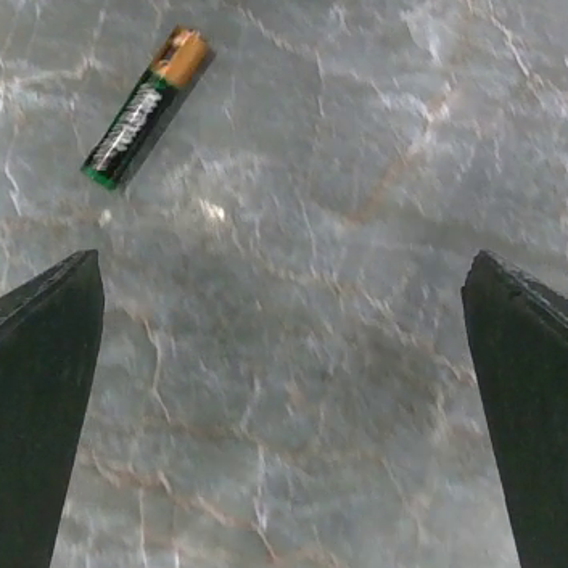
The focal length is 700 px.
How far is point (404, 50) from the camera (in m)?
0.171
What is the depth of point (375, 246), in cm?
16.7
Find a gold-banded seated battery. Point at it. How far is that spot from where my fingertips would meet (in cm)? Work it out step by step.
Where the fingertips would meet: at (283, 264), depth ~ 15.0 cm
Gold-banded seated battery: at (182, 53), depth ~ 16.9 cm
Ahead = object depth - fingertip depth = 16.9 - 15.0 = 1.9 cm
Right of the fingertips ~ -2.5 cm
Down from the fingertips ~ -4.9 cm
Distance = sqrt(ahead**2 + right**2 + down**2) = sqrt(1.9**2 + (-2.5)**2 + (-4.9)**2) = 5.8 cm
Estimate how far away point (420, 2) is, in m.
0.172
